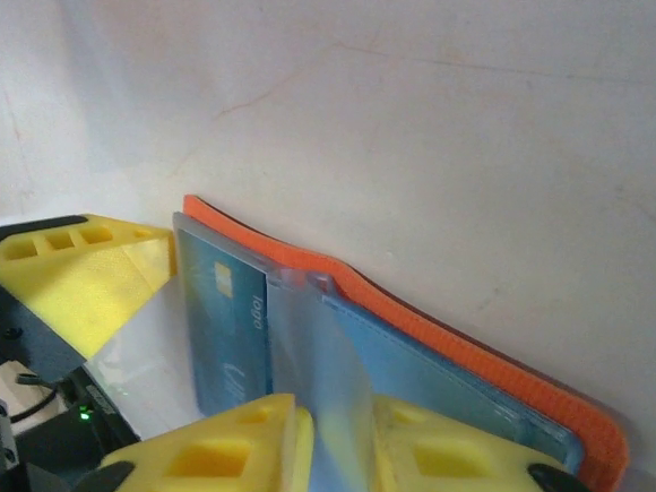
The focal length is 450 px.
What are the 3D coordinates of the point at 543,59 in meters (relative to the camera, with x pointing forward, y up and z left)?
(0.070, 0.029, -0.034)

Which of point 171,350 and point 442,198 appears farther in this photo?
point 171,350

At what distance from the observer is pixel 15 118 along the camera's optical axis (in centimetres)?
30.7

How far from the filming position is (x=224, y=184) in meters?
0.144

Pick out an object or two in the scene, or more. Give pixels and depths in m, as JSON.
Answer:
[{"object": "teal card", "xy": [225, 324], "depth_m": 0.147}, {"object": "card holder", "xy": [462, 341], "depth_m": 0.092}]

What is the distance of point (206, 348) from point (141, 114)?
9.3 centimetres

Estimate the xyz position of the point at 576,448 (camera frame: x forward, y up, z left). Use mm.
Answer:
(74, -34, -42)

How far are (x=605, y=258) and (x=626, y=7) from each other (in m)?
0.036

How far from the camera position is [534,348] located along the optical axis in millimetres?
85

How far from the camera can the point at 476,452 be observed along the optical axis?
0.070 meters

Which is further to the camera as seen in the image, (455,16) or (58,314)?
(58,314)

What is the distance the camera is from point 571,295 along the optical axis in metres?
0.077

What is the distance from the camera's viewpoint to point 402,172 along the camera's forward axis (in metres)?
0.095

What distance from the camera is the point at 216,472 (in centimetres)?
7.3

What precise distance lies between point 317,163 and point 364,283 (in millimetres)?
32

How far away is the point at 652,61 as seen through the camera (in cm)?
6.1

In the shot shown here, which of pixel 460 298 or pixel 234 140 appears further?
pixel 234 140

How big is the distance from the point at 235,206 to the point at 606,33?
106mm
